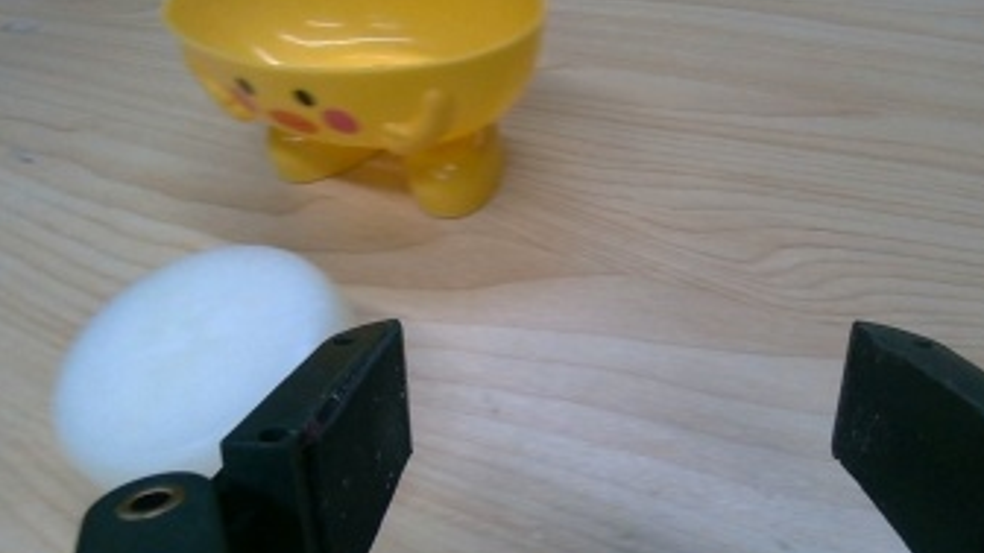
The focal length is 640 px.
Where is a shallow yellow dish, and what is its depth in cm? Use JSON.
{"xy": [376, 68], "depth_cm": 15.8}
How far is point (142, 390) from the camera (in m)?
0.136
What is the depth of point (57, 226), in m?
0.226
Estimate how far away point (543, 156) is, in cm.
21.9
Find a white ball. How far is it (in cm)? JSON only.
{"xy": [203, 335], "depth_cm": 14.3}
